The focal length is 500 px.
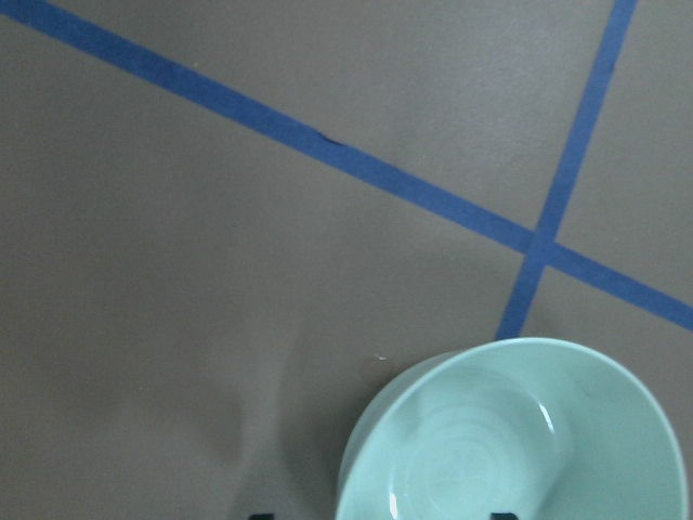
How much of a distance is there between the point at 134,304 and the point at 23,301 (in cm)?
3.4

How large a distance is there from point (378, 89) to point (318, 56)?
2.4 centimetres

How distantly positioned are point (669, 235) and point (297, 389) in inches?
6.39

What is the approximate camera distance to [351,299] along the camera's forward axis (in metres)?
0.18

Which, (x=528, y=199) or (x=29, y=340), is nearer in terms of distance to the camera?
(x=29, y=340)

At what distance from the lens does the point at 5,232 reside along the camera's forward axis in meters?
0.16

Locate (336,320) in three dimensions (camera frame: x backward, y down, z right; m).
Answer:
(-0.178, 0.021, -0.004)

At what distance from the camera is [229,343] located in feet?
0.56

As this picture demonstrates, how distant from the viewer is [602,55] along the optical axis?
0.655 feet

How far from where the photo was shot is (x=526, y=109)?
7.60 inches

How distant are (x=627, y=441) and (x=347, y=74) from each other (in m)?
0.16

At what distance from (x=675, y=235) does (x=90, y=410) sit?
0.23 m

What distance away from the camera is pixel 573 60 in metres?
0.20

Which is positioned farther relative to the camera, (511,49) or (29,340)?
(511,49)

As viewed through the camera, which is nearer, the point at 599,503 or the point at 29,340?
the point at 29,340

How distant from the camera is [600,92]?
0.20m

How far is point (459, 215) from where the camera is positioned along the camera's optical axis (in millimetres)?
188

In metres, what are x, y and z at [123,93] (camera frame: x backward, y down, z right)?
(-0.165, -0.056, -0.073)

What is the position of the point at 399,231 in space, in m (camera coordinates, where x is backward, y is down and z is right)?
(-0.183, -0.011, 0.019)

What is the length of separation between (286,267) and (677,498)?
0.15 m

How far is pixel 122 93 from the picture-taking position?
0.17 m
